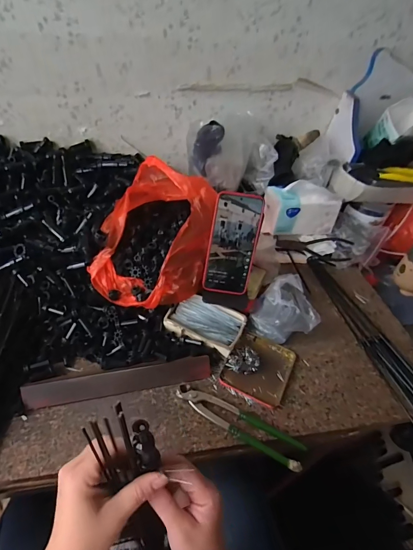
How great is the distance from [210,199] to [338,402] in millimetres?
398

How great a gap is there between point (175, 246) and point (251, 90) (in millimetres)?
452

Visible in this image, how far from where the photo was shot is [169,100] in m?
0.772

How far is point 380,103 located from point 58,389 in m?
0.917

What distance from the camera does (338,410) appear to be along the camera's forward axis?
526 mm

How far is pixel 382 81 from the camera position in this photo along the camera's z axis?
84.9cm

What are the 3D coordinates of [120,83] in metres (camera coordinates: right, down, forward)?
(-0.181, -0.381, 0.726)

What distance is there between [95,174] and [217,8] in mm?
376

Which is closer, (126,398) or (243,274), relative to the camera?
(126,398)

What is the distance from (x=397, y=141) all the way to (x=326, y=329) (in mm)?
473

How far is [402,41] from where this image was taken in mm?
828

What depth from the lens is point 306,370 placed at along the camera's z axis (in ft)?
1.887

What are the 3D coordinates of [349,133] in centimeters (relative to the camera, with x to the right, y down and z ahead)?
(31.3, -30.7, 84.5)

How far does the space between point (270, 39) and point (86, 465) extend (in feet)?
2.697

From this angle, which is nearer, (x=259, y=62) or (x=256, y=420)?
(x=256, y=420)

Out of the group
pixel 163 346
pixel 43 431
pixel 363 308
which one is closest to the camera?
pixel 43 431

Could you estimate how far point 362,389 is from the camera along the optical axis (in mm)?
564

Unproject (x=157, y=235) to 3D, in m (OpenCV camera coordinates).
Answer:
(-0.095, -0.068, 0.632)

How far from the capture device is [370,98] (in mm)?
868

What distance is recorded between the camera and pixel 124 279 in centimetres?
57.3

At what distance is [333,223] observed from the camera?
80.4 centimetres

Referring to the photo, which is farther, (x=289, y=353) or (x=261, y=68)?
(x=261, y=68)

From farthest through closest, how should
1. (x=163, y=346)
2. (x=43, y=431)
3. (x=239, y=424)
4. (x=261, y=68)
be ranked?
(x=261, y=68), (x=163, y=346), (x=239, y=424), (x=43, y=431)
